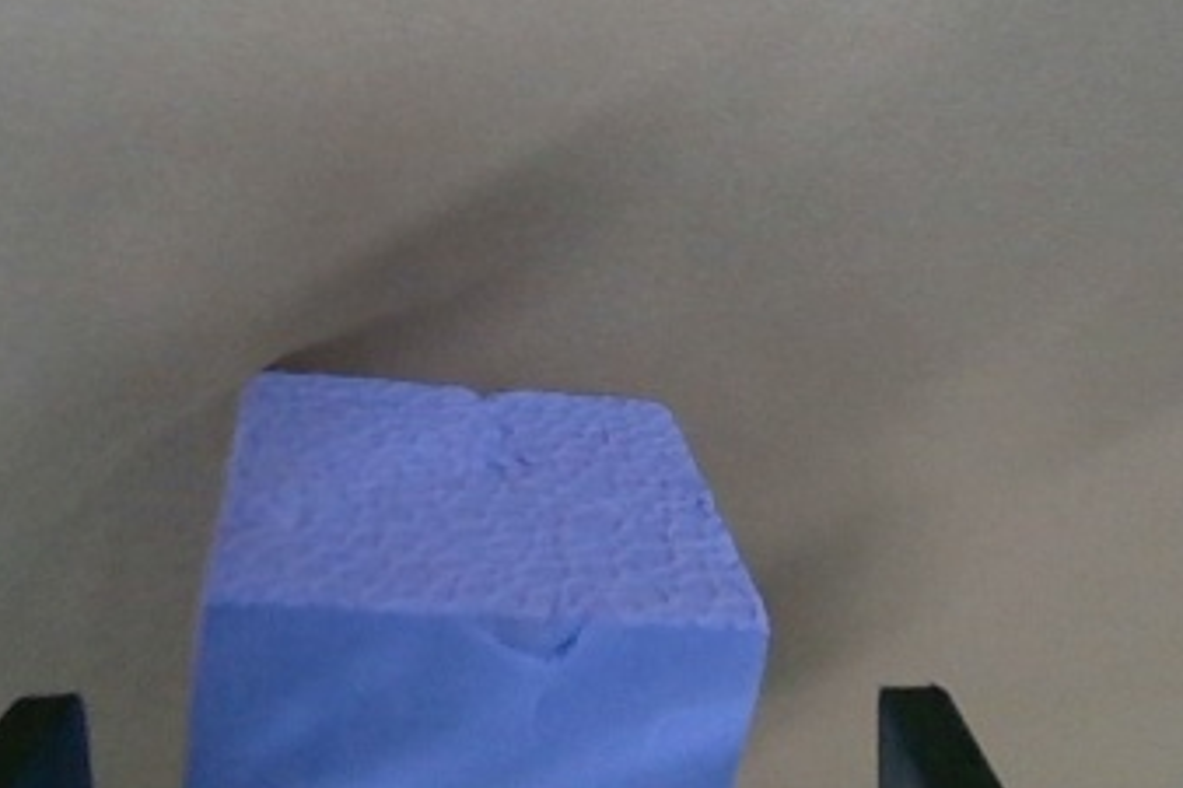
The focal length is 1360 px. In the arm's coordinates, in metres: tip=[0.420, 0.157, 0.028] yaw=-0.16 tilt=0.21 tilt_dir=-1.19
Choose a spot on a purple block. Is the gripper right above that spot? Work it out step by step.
Purple block: at (481, 674)
Where the gripper would land: (489, 709)
Error right in the picture ≈ -0.001 m
Error up in the picture ≈ 0.019 m
Picture right, in the arm's axes = (cos(yaw), sin(yaw)) = (cos(-0.16), sin(-0.16)) = (0.987, -0.159)
Picture up, in the arm's axes = (-sin(yaw), cos(yaw)) = (0.159, 0.987)
Move = error right × picture right + error up × picture up = -0.001 × (0.987, -0.159) + 0.019 × (0.159, 0.987) = (0.002, 0.019) m
Target = tip + move = (0.420, 0.157) + (0.002, 0.019) = (0.422, 0.176) m
Distance to move = √(0.002² + 0.019²) = 0.019 m
Lined up (within 0.02 m)? 0.019 < 0.02, so yes
